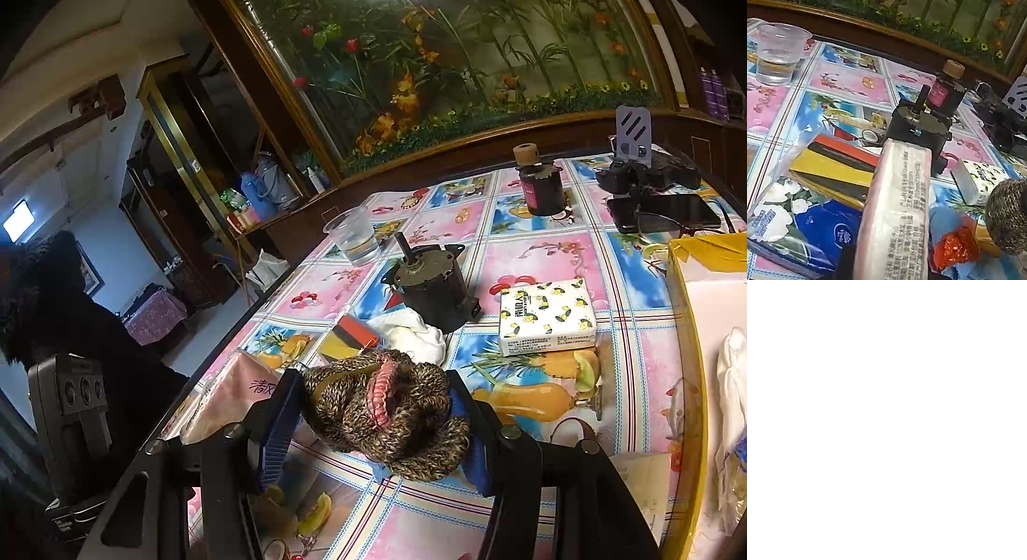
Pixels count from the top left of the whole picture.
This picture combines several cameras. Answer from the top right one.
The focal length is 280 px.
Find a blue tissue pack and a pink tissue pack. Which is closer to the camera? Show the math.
Blue tissue pack: at (803, 228), depth ≈ 16.4 cm
Pink tissue pack: at (894, 233), depth ≈ 9.0 cm
Comparison: 9.0 < 16.4
Closer: pink tissue pack
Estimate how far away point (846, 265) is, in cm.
9.3
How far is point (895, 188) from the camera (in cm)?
10.2
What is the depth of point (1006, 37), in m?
1.334
